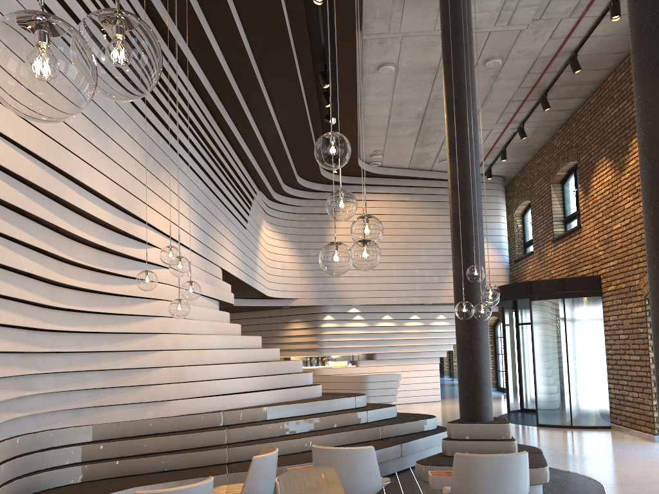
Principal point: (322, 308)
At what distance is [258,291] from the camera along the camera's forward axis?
481 inches

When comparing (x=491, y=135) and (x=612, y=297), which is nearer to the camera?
(x=612, y=297)

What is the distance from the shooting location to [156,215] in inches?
232

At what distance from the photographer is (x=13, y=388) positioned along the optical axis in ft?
14.7

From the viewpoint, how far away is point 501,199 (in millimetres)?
15376

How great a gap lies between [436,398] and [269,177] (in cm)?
801

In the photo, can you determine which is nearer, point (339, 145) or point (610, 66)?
point (339, 145)

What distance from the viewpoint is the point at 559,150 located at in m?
12.2

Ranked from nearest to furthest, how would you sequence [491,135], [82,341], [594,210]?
1. [82,341]
2. [594,210]
3. [491,135]

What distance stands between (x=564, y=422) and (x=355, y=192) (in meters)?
7.48

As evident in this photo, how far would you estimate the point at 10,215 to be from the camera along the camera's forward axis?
360cm

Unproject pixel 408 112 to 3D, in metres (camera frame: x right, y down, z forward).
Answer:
(1.66, -3.82, 11.05)

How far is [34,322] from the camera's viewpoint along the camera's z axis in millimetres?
4337

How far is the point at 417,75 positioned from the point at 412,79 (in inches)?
5.7

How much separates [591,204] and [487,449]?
21.7ft

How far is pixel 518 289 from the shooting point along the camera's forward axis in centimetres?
1116

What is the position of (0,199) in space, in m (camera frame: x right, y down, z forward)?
(-1.94, -0.66, 3.42)

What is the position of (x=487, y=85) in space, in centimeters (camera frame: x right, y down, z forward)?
(290, -394, 1001)

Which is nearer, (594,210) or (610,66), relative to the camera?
(610,66)

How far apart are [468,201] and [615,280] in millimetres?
4789

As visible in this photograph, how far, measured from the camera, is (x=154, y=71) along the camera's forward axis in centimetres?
110

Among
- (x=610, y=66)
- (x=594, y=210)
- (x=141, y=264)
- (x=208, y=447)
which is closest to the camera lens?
(x=141, y=264)

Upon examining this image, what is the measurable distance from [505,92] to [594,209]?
272 centimetres
